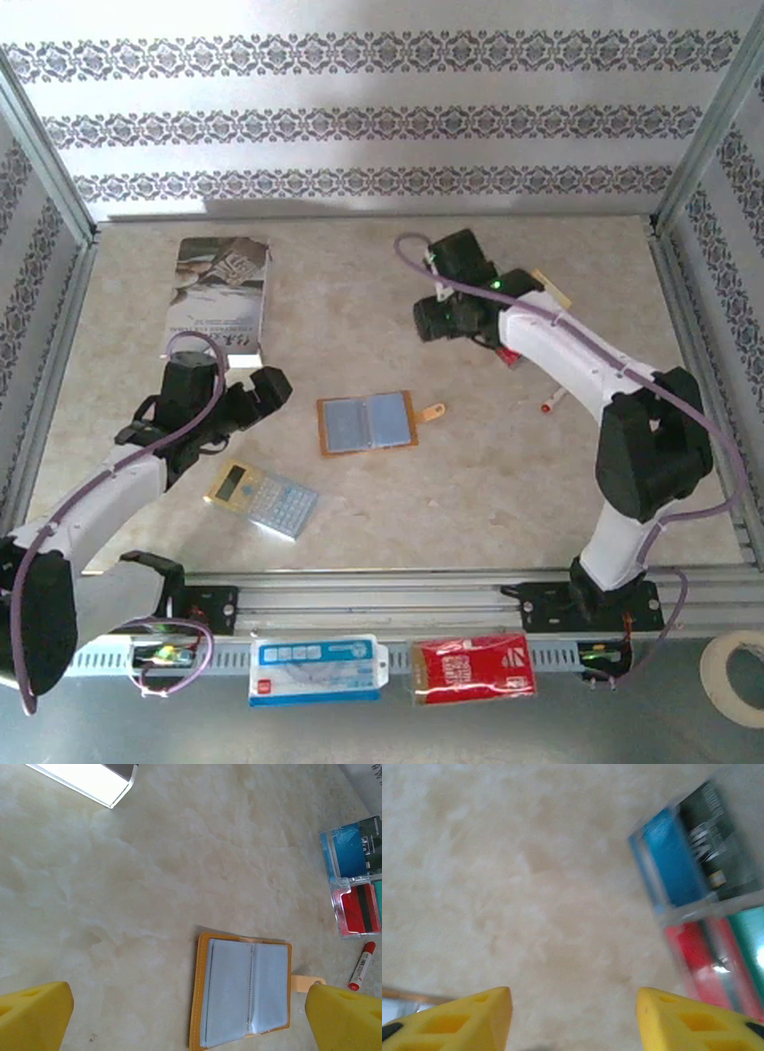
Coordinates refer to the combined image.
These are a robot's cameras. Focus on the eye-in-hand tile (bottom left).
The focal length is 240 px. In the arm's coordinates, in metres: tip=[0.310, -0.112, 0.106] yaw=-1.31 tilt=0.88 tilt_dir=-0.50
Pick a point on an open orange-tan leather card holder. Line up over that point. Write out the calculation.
Open orange-tan leather card holder: pixel (245, 994)
Spot straight below the gripper: (104, 971)
Offset right in the image ~ 0.142 m
Offset up in the image ~ -0.033 m
Image right, in the arm's axes = (cos(yaw), sin(yaw)) = (cos(-1.31), sin(-1.31)) = (0.258, -0.966)
Image up, in the arm's axes = (-sin(yaw), cos(yaw)) = (0.966, 0.258)
Move = offset right * image right + offset up * image up = 0.142 * (0.258, -0.966) + (-0.033) * (0.966, 0.258) = (0.005, -0.146) m
New position = tip + move = (0.310, -0.112) + (0.005, -0.146) = (0.315, -0.258) m
Length of the move = sqrt(0.005**2 + (-0.146)**2) = 0.146 m
Lined up to begin with (within 0.02 m)? 0.146 >= 0.02, so no
